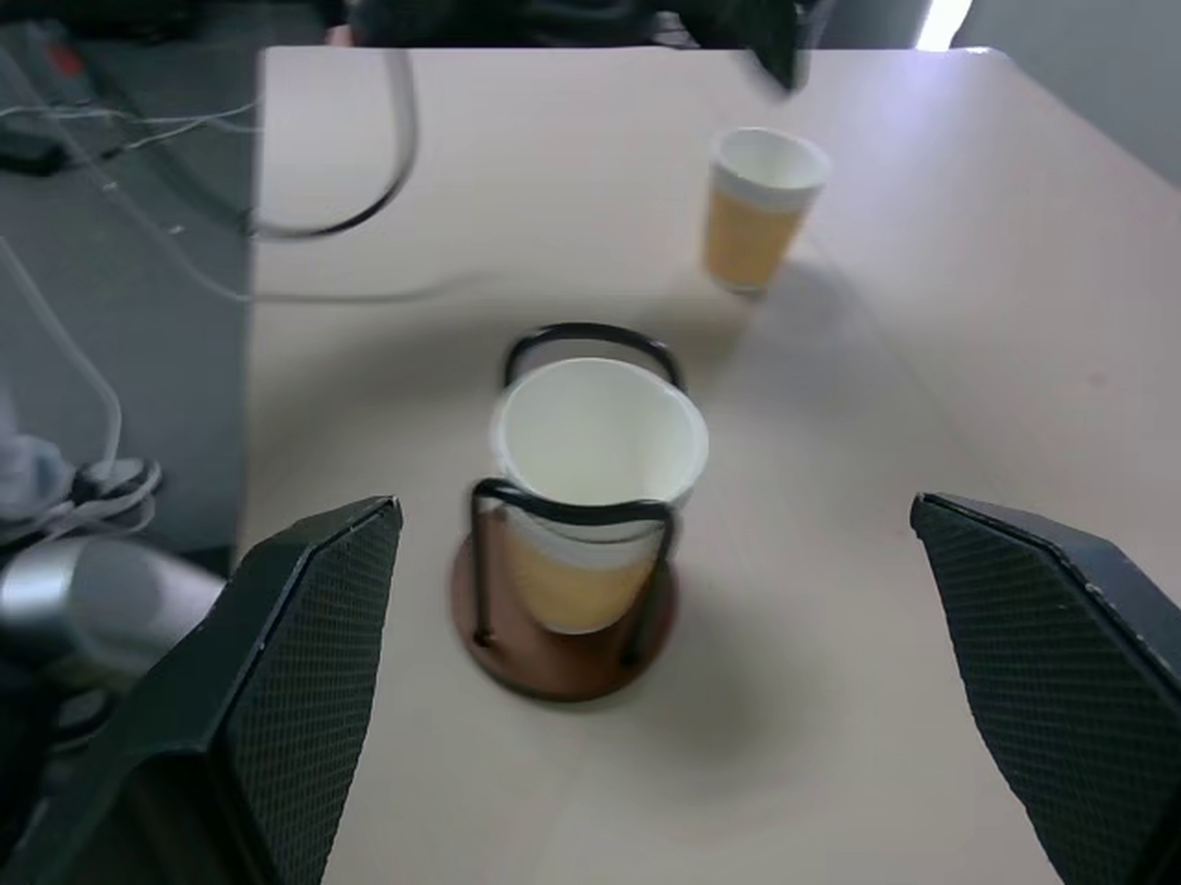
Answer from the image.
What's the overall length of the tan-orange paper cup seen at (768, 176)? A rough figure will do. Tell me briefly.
0.10 meters or so.

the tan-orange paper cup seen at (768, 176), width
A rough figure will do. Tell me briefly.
Probably around 0.06 meters.

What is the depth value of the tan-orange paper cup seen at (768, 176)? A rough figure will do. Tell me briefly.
Roughly 0.47 meters.

